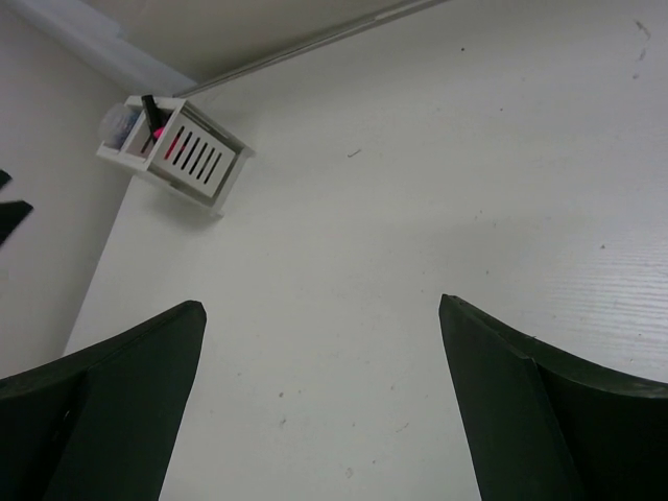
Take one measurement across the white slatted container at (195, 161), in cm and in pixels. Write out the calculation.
Physical size: about 11.2 cm
Edge pixels: (158, 185), (197, 109)
Size in the image = sqrt((197 - 158)^2 + (185 - 109)^2) = 85 px
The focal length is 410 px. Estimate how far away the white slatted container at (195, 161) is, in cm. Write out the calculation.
Depth = focal length * physical size / size in the image = 410 * 11.2 / 85 = 54.0 cm
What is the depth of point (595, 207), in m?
0.32
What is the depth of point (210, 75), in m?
0.87
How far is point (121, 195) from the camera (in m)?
0.89
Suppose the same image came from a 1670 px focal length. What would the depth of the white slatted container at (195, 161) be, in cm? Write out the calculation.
Depth = focal length * physical size / size in the image = 1670 * 11.2 / 85 = 220.0 cm
